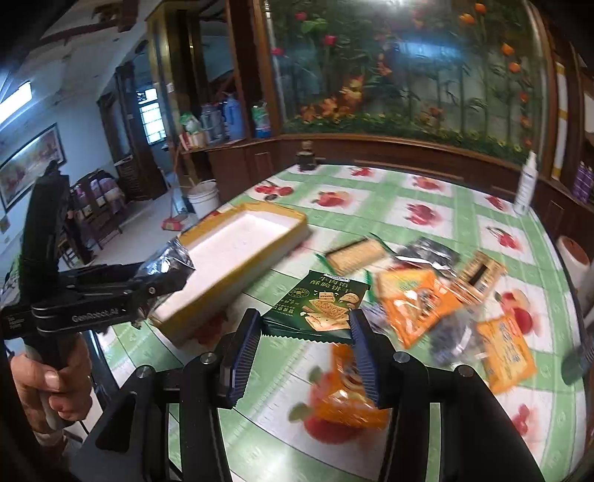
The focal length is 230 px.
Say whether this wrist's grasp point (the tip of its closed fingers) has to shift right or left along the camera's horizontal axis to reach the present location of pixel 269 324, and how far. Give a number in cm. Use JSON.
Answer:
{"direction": "left", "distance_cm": 1.9}

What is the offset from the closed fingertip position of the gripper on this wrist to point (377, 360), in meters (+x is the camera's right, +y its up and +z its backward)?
(0.027, -0.003, 0.052)

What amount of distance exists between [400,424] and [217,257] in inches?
15.66

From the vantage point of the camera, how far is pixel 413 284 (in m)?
0.267

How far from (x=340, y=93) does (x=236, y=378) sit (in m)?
1.460

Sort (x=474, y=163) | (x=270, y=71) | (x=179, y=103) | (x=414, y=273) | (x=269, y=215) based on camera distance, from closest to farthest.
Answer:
(x=414, y=273) → (x=269, y=215) → (x=474, y=163) → (x=270, y=71) → (x=179, y=103)

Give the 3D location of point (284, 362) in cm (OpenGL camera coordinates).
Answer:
(-2.1, -11.8, -23.2)

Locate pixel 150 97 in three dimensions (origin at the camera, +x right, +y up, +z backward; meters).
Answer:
(-3.354, 3.483, -3.274)

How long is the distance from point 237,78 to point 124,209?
2.870 m

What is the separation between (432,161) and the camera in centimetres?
104.7

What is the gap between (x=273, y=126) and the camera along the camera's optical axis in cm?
141.3

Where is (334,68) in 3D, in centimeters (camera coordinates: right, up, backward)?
(18.7, 112.4, -102.2)

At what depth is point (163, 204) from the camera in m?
2.845

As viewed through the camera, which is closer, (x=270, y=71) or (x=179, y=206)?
(x=270, y=71)

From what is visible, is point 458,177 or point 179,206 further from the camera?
point 179,206

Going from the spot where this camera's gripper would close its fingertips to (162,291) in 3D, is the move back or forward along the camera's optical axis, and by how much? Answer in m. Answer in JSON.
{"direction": "forward", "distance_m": 0.028}

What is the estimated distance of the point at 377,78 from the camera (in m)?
0.951

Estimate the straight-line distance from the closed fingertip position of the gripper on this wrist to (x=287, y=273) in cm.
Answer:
21.7

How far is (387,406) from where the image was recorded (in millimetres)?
61

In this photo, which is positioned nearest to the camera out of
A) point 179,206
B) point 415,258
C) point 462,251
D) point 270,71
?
point 415,258

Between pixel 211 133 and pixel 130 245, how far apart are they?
1.605 m

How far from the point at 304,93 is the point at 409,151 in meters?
0.773

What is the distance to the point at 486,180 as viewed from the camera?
91.4 cm

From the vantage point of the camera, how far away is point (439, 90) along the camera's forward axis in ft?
2.760

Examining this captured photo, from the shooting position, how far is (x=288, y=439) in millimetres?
163

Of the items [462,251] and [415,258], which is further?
[462,251]

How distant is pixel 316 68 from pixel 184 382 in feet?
5.176
